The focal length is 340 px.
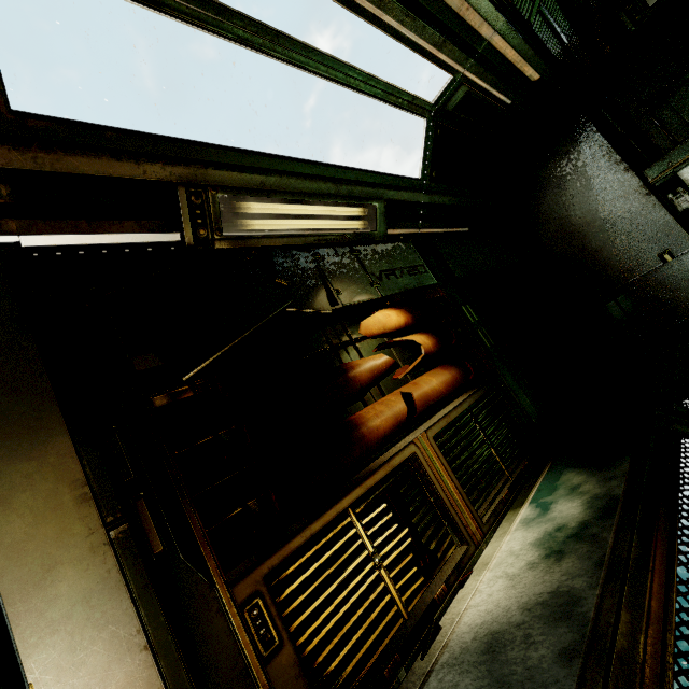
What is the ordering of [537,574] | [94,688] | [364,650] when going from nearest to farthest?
1. [94,688]
2. [364,650]
3. [537,574]

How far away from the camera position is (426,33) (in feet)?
9.23

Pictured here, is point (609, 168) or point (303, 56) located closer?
point (303, 56)

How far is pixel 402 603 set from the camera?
197 centimetres

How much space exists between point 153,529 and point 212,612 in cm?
42

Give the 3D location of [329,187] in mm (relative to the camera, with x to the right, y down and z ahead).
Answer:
(-125, -1348, 2965)

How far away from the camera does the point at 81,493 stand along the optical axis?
1.31 m

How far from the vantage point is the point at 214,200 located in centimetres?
222

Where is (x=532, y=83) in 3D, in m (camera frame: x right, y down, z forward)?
(2.27, -3.15, 4.16)

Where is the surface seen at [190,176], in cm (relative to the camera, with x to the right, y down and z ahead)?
(-96, -104, 213)

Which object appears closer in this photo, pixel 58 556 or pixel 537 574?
pixel 58 556

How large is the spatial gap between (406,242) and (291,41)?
2.11 meters

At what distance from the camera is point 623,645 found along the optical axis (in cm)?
134

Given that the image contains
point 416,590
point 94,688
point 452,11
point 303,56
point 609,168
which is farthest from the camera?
point 609,168

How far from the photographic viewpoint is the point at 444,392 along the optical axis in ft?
10.0

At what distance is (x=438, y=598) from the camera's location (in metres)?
2.04

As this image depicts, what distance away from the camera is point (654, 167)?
511cm

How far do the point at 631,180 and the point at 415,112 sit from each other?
4.14 metres

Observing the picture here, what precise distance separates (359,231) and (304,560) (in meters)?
2.65

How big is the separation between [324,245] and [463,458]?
213 cm

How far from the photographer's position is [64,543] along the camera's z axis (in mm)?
1232

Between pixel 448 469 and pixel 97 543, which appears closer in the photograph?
pixel 97 543

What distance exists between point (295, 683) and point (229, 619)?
0.40m
